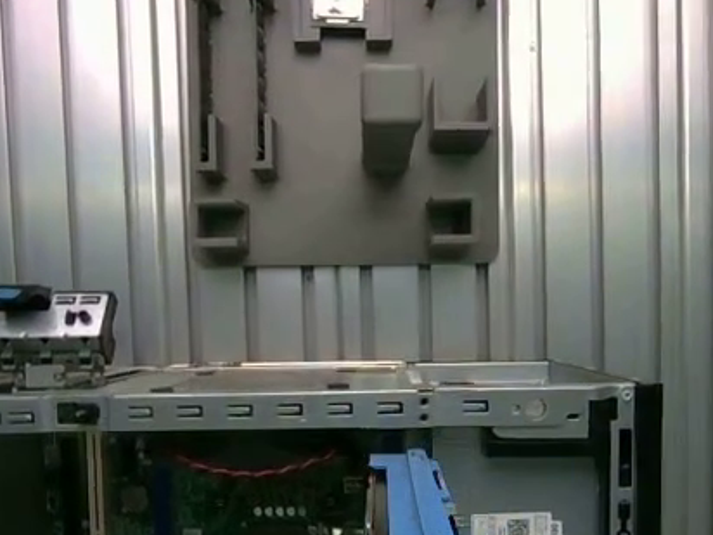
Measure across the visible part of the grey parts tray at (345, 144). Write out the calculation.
True size ≈ 19.6 cm
Edge pixels: (189, 101), (496, 98)
Size in pixels = √((496 − 189)² + (101 − 98)²) = 307 px
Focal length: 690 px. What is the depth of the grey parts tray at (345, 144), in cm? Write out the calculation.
Depth = focal length × true size ÷ size in pixels = 690 × 19.6 ÷ 307 = 44.1 cm
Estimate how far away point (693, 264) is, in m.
0.47
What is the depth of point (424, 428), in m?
0.32
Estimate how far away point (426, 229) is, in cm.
46.3
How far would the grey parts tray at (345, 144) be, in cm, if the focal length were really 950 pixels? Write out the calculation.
Depth = focal length × true size ÷ size in pixels = 950 × 19.6 ÷ 307 = 60.7 cm
